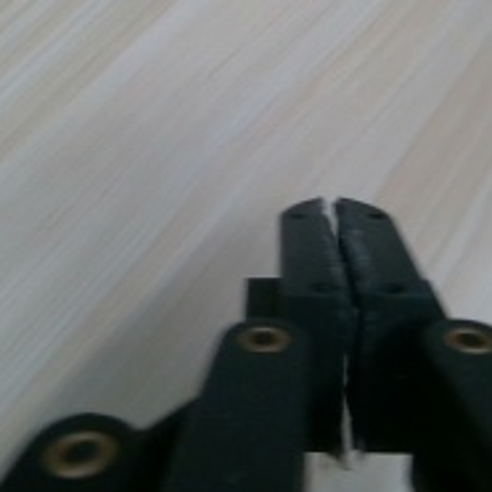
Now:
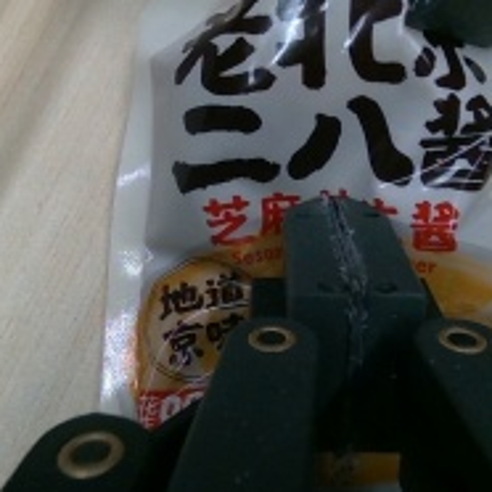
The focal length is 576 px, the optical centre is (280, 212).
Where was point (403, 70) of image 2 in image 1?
out of view
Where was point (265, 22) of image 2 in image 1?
out of view
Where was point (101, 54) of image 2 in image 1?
out of view
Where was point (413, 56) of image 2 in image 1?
out of view
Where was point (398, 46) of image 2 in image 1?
out of view
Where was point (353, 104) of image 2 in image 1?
out of view
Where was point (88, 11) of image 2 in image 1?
out of view
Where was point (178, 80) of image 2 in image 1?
out of view
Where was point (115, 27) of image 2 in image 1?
out of view
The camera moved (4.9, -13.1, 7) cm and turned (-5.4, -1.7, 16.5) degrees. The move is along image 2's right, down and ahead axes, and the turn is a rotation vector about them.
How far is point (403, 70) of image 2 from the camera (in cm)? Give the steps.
Same point in image 1: out of view, so can't triangulate
Estimated depth: about 8.7 cm
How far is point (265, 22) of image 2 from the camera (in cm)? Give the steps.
Same point in image 1: out of view, so can't triangulate
Estimated depth: about 9.1 cm
